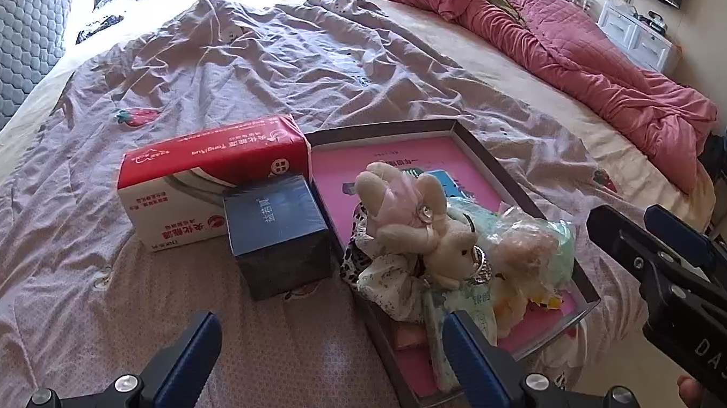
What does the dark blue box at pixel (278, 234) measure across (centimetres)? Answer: The true width of the dark blue box at pixel (278, 234) is 7.3 cm.
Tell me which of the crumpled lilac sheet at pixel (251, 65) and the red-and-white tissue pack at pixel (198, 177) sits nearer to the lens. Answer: Measured from the camera, the closer of the crumpled lilac sheet at pixel (251, 65) and the red-and-white tissue pack at pixel (198, 177) is the red-and-white tissue pack.
